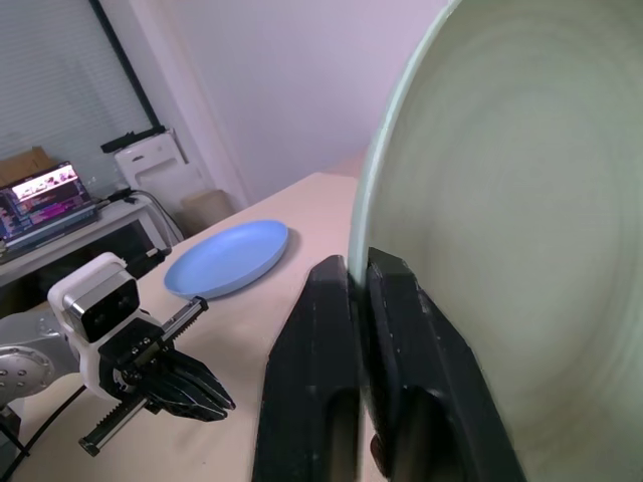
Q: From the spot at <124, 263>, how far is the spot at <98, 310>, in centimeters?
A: I get 3.7cm.
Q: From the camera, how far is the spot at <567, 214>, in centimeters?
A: Roughly 14.5cm.
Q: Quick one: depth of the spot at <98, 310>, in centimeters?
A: 25.2cm, roughly.
